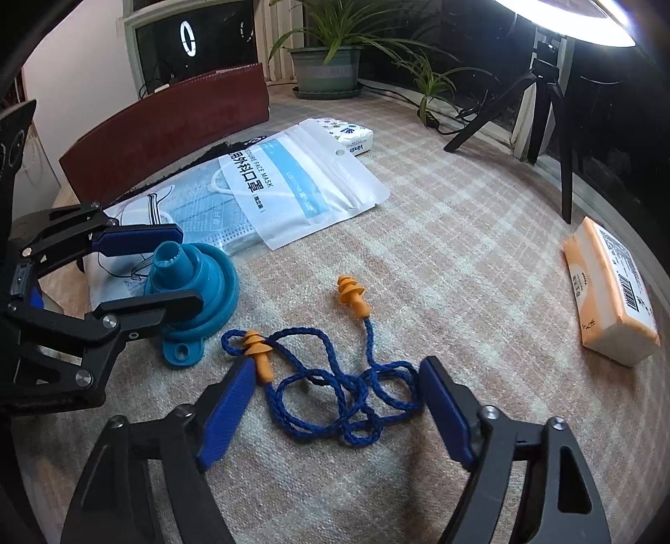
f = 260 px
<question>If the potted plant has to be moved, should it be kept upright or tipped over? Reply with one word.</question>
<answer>Upright</answer>
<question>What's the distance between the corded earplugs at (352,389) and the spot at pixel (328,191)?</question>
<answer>~13.9 centimeters.</answer>
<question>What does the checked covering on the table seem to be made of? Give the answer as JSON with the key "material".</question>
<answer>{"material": "fabric"}</answer>
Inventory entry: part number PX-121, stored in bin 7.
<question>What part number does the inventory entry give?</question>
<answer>PX-121</answer>
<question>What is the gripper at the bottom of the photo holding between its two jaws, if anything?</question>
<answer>Nothing; its jaws are open</answer>
